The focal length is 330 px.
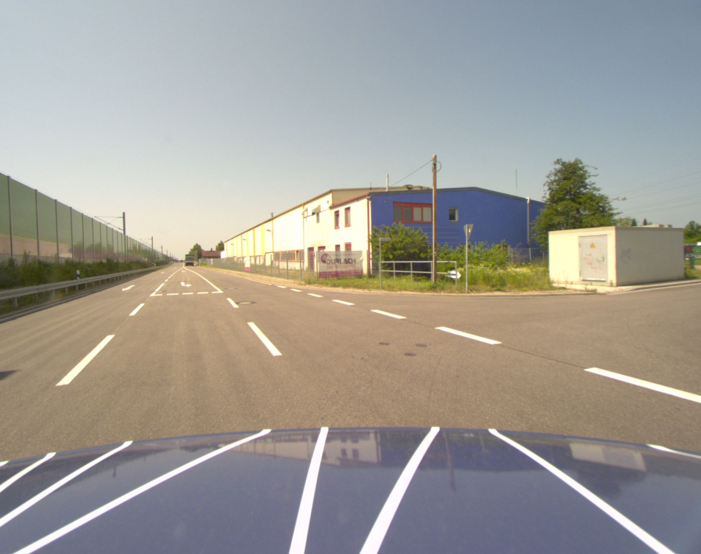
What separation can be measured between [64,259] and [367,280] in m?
25.3

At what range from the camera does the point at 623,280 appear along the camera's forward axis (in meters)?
16.7

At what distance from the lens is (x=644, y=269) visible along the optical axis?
1771cm

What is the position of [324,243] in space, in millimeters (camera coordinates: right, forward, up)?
(-2923, 33413, 3468)

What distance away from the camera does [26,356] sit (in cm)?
570

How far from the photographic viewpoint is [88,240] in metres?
31.9

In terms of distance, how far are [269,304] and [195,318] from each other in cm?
339

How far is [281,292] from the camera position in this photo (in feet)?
56.2

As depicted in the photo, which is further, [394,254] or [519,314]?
[394,254]

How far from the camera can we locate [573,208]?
27.9 meters

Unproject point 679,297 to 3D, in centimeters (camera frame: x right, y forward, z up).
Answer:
(1377, 1511, -83)

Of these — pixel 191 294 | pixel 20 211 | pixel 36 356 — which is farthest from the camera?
pixel 20 211

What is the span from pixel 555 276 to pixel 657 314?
27.6 feet

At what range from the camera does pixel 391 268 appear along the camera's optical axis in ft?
77.4

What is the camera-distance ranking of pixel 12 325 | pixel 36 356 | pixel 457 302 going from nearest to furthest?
pixel 36 356 < pixel 12 325 < pixel 457 302

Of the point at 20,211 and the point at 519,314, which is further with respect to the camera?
the point at 20,211

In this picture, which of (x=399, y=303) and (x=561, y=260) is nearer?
(x=399, y=303)

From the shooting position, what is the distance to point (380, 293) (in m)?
16.6

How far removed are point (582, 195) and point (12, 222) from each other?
136 ft

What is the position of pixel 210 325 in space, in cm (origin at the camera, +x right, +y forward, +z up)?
(-372, 833, -125)

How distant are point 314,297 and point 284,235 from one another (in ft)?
110

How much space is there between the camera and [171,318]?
366 inches

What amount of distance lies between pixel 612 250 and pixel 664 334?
34.0 ft
